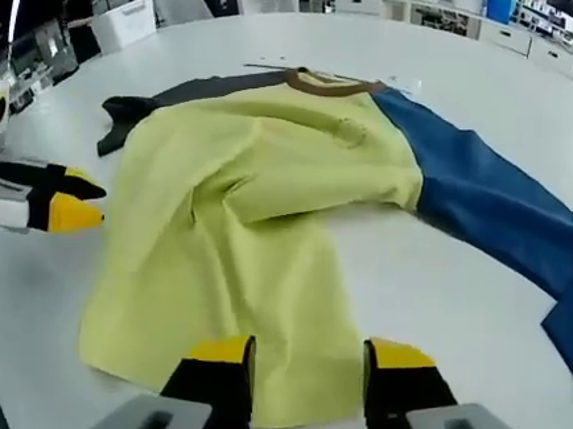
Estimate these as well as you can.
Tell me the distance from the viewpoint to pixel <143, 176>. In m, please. 0.249m
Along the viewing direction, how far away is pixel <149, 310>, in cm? 15.5cm
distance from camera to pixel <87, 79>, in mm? 688mm
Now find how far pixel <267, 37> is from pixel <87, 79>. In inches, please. 25.4in
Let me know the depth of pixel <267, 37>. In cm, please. 57.8cm
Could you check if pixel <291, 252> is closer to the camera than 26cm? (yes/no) yes
